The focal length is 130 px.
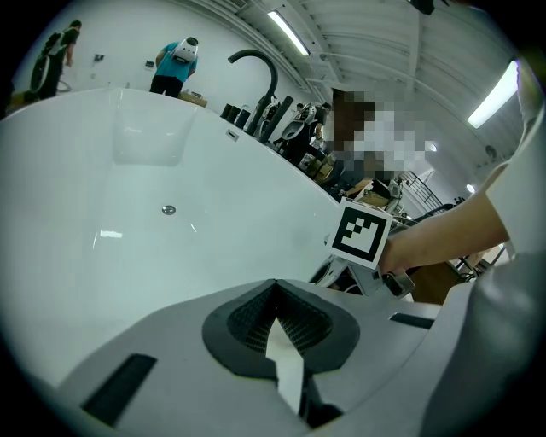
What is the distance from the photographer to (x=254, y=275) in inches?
15.62

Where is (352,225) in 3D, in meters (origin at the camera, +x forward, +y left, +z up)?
(0.133, -0.089, -0.010)

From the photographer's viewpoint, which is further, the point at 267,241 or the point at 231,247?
the point at 231,247

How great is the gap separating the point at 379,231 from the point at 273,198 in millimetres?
278

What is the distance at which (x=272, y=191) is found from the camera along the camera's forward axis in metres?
0.364

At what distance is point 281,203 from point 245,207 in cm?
13.6

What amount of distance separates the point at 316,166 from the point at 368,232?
2932 millimetres

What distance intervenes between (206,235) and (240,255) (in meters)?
0.203

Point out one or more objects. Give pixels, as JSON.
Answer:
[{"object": "faucet", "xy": [274, 75]}]

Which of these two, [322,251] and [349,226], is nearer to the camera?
[349,226]

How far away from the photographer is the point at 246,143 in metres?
0.427

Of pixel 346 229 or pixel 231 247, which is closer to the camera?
pixel 346 229

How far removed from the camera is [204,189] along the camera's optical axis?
568 millimetres

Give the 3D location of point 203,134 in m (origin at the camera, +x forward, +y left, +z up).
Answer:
(0.615, 0.410, 0.477)

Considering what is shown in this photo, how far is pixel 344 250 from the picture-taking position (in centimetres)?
13.4

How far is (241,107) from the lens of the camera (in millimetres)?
2678

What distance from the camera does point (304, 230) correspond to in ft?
1.028

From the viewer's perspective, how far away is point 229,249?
456 millimetres
